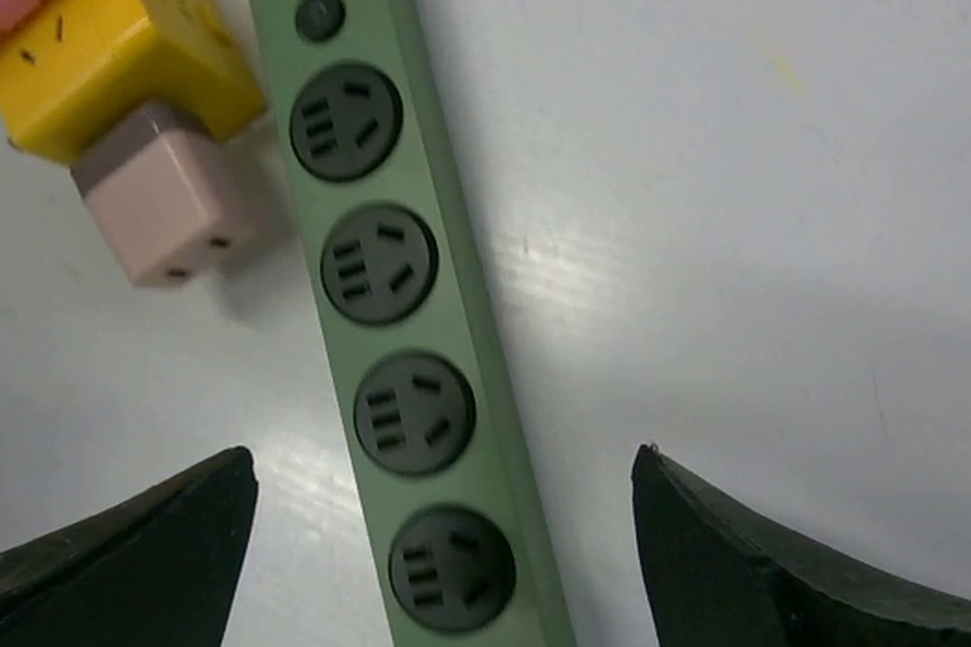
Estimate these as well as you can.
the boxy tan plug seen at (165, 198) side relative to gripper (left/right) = left
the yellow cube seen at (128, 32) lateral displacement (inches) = left by 4
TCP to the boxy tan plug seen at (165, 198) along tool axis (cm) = 10
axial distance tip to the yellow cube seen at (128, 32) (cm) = 12
